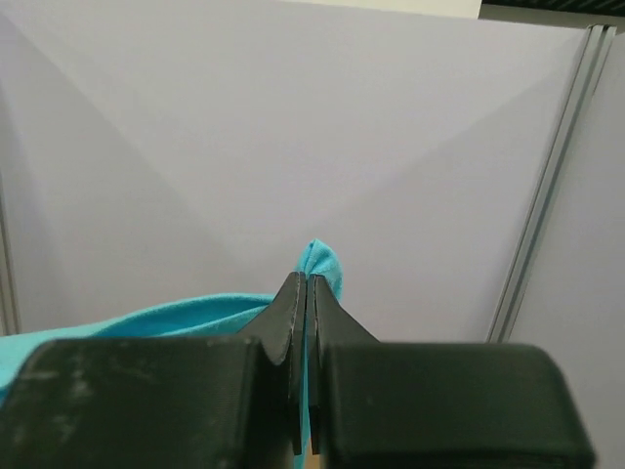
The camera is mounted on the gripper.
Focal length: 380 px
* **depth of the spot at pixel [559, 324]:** 631 mm
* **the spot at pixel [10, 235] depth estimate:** 956 mm
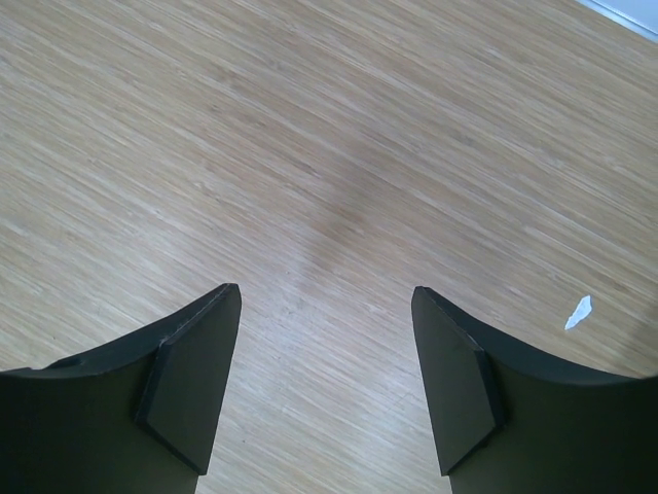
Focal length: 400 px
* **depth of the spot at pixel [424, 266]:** 298 mm
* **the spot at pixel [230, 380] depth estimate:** 314 mm
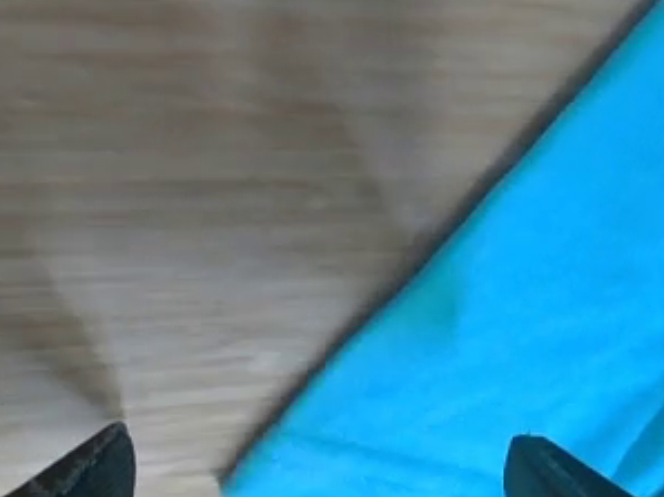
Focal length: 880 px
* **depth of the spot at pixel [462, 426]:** 183 mm
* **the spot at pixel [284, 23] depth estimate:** 124 mm
